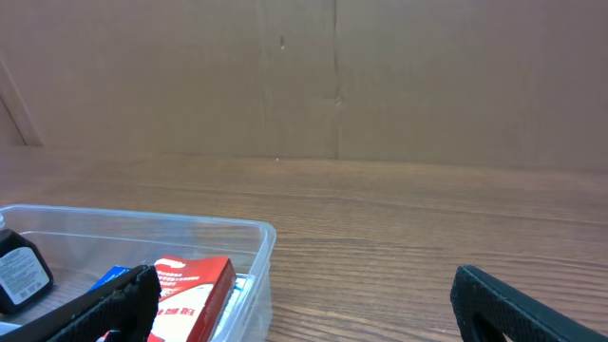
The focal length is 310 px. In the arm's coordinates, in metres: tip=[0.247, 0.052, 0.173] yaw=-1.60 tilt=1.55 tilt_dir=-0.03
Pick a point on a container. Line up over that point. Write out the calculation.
Container: at (89, 240)
Where the gripper would land: below the picture
Offset right in the picture ≈ -0.247 m
Offset up in the picture ≈ 0.201 m
Picture right, in the arm's axes = (cos(yaw), sin(yaw)) = (cos(-1.60), sin(-1.60)) = (-0.029, -1.000)
Picture up, in the arm's axes = (-sin(yaw), cos(yaw)) = (1.000, -0.029)
Move = offset right × picture right + offset up × picture up = -0.247 × (-0.029, -1.000) + 0.201 × (1.000, -0.029) = (0.208, 0.241) m
Target = tip + move = (0.247, 0.052) + (0.208, 0.241) = (0.455, 0.293) m
Length of the move = √(0.208² + 0.241²) = 0.318 m
Lined up to begin with (within 0.02 m)? 0.318 ≥ 0.02, so no
